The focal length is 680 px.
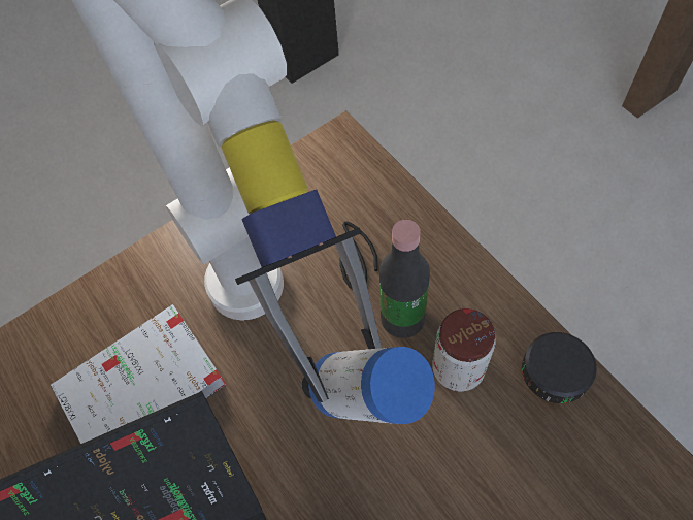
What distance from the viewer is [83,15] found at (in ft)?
1.84

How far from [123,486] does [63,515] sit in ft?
0.23

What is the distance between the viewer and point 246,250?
33.21 inches

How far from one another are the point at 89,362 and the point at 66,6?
211.2 cm

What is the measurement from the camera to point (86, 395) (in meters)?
0.87

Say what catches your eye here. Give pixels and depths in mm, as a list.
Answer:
- jar [463,349]: 782 mm
- can [559,367]: 855 mm
- bottle [403,283]: 788 mm

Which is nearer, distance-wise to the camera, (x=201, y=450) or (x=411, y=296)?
(x=201, y=450)

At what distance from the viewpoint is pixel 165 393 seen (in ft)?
2.85

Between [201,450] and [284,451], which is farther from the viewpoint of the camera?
[284,451]

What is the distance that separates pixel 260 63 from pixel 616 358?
4.818ft

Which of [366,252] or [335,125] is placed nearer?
[366,252]

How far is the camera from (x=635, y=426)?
33.50 inches

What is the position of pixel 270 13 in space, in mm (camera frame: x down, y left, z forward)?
(-754, 233, 2073)

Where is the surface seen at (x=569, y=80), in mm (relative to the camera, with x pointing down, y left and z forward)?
(-570, -710, 2213)

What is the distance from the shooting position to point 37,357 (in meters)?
0.94

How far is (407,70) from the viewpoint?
2.28 meters

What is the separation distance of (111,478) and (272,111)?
0.43 m

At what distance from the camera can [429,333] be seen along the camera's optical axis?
0.92 m
